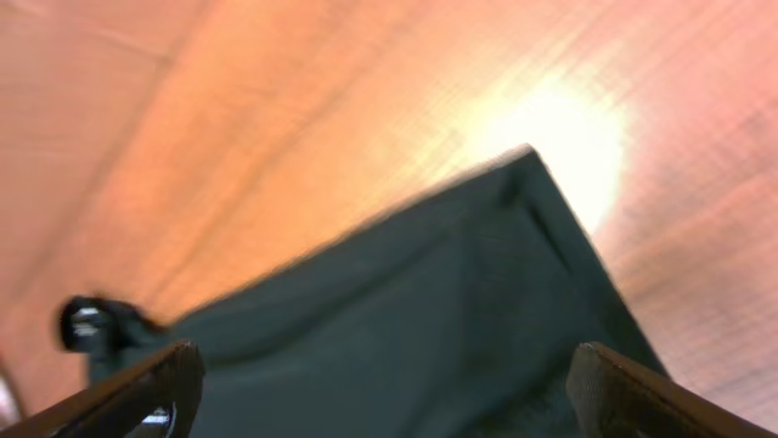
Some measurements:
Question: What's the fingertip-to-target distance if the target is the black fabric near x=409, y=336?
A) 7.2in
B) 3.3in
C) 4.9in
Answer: A

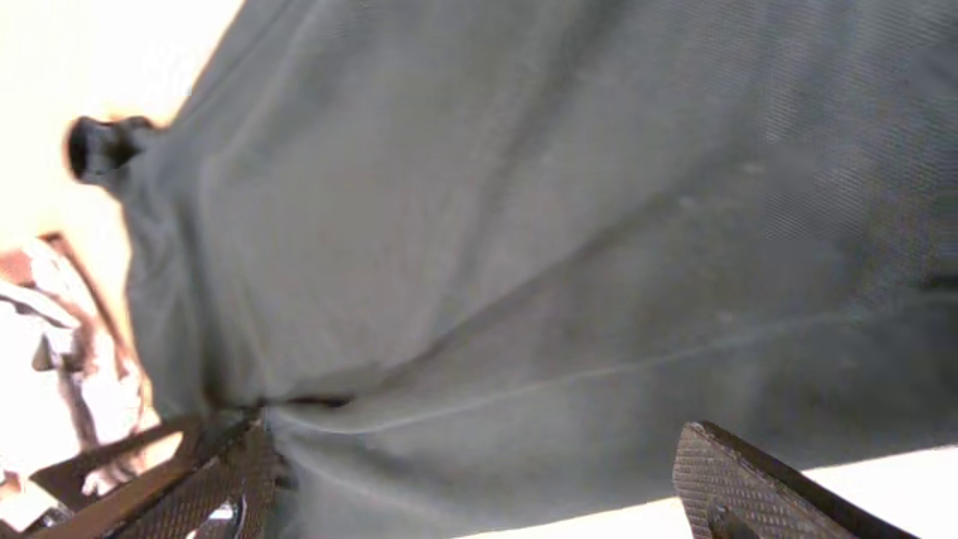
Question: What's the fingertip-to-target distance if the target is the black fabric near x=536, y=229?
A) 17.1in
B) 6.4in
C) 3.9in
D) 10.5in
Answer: C

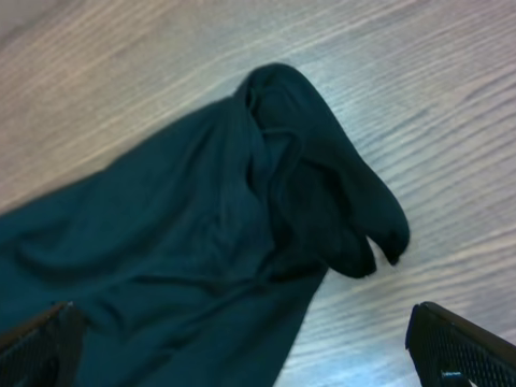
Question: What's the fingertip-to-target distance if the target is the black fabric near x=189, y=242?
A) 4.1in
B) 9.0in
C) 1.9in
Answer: B

